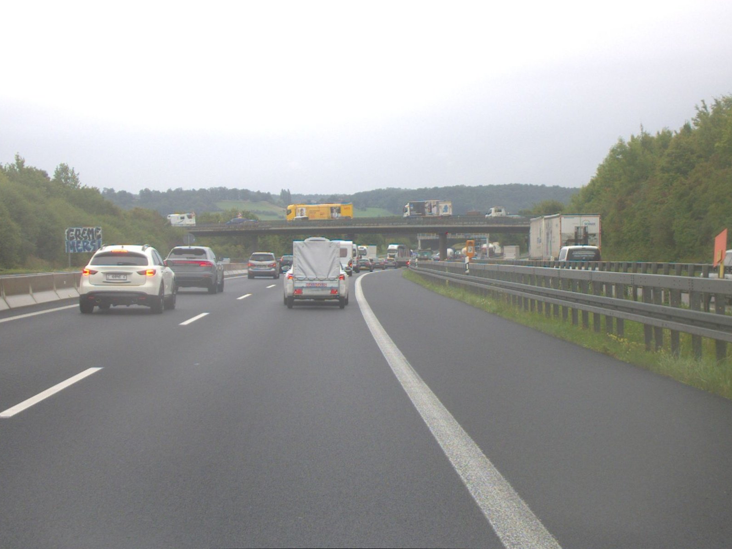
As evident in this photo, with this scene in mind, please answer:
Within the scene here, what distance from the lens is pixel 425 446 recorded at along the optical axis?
40.4ft

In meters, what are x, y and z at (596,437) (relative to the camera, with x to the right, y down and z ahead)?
(1.91, 1.34, 12.99)

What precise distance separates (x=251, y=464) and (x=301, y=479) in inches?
29.8

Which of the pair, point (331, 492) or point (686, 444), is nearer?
point (331, 492)

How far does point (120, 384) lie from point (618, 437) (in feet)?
22.5

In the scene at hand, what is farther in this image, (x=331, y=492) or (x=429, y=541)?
(x=331, y=492)

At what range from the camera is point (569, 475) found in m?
10.8

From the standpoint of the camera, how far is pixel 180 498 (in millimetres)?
9654

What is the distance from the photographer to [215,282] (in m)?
55.1

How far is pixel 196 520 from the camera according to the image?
349 inches

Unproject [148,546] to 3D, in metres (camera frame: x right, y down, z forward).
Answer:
(-1.13, 1.41, 8.15)

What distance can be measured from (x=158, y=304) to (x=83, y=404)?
22114 mm

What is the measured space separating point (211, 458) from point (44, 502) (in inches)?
90.6

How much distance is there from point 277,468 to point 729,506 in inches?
127

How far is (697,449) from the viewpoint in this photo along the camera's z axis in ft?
40.5

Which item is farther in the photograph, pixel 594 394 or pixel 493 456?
pixel 594 394

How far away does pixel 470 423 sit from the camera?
14.0 meters

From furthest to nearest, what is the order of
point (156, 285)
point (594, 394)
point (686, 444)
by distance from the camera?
point (156, 285) > point (594, 394) > point (686, 444)

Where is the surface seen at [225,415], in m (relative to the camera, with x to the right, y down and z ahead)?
(-1.28, 1.28, 14.34)

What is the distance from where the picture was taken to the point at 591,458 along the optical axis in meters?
11.7

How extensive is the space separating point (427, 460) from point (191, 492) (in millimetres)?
2225

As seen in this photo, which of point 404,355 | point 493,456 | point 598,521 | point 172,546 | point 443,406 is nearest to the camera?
point 172,546

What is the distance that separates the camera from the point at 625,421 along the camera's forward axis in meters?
14.2
